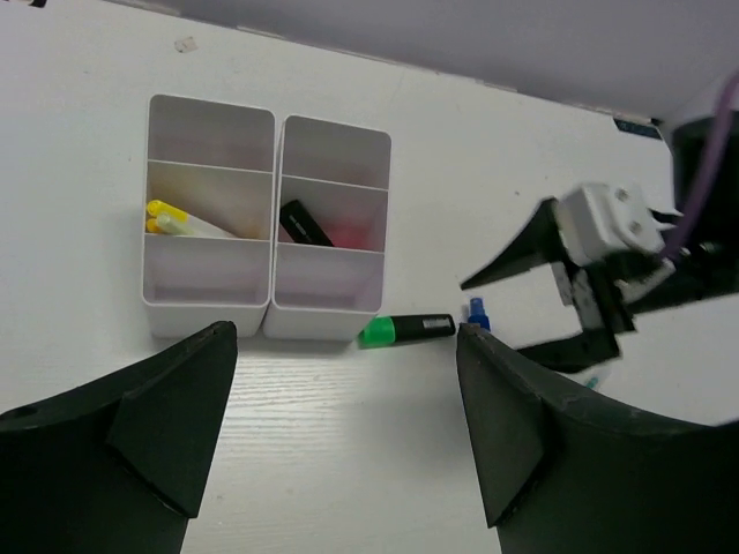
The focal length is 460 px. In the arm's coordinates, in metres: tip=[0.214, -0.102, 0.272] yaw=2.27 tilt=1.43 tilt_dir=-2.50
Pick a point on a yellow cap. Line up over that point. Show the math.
Yellow cap: pixel (155, 207)
Spot straight below the gripper: (243, 460)
Error right in the picture ≈ -0.096 m
Error up in the picture ≈ 0.154 m
Picture right, in the arm's axes = (cos(yaw), sin(yaw)) = (cos(2.27), sin(2.27)) = (-0.644, 0.765)
Picture up, in the arm's axes = (-sin(yaw), cos(yaw)) = (-0.765, -0.644)
Move = error right × picture right + error up × picture up = -0.096 × (-0.644, 0.765) + 0.154 × (-0.765, -0.644) = (-0.056, -0.173) m
Goal = tip + move = (0.214, -0.102) + (-0.056, -0.173) = (0.158, -0.275) m
Distance to move = √((-0.056)² + (-0.173)²) = 0.182 m
Lined up to begin with (within 0.02 m)? 0.182 ≥ 0.02, so no
